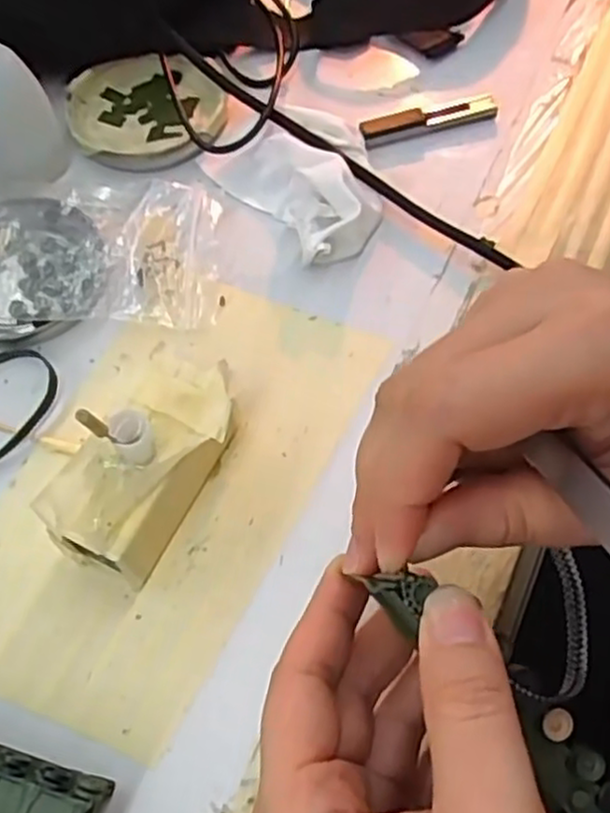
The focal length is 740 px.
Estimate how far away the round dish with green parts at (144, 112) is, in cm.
37.1
